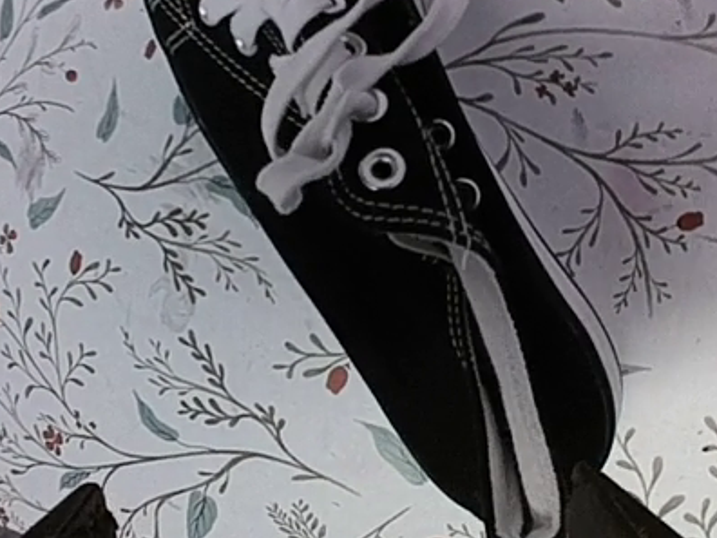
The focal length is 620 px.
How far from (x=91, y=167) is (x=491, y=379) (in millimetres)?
193

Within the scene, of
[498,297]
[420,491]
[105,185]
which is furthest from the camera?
[105,185]

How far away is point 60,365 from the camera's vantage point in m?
0.268

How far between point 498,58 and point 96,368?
21.0 cm

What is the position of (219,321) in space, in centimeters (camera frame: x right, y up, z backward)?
(-5.2, -2.0, -22.8)

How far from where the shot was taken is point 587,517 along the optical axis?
9.0 centimetres

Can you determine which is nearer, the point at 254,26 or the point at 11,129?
the point at 254,26

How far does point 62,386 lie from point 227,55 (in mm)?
187

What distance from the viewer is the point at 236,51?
0.168 m

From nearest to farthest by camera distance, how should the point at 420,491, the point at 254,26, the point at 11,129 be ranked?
the point at 254,26, the point at 420,491, the point at 11,129

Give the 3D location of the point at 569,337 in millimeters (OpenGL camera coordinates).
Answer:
(52, -18, -147)

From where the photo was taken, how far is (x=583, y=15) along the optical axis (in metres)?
0.167

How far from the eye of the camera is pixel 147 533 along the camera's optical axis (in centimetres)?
25.9

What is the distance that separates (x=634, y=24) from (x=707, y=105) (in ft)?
0.106

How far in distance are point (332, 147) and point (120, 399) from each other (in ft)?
0.558

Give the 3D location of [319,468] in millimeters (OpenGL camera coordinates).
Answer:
(-14, -73, -218)

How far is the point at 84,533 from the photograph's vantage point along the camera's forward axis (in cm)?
8.5

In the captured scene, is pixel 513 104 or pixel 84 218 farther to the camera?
pixel 84 218

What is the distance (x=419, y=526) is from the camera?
206mm

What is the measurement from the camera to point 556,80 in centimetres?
17.3

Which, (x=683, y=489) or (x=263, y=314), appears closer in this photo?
(x=683, y=489)

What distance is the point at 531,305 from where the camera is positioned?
5.70 inches

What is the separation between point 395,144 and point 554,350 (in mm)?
63
